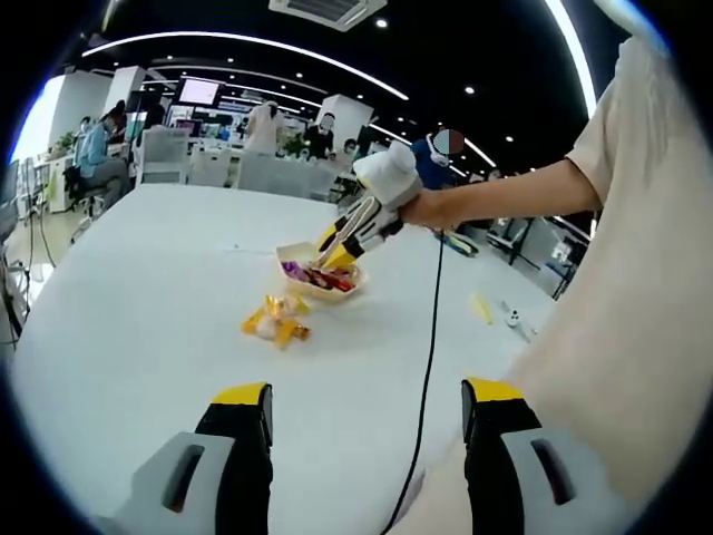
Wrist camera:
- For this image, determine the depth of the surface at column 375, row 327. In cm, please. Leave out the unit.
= 43.6
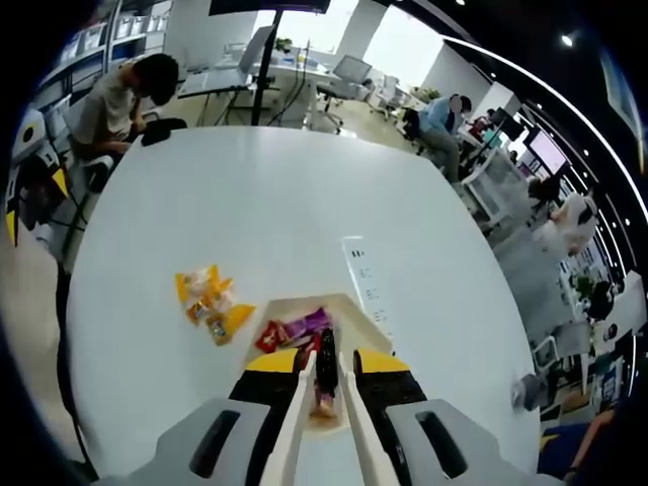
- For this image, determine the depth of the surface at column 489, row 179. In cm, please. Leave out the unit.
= 135.1
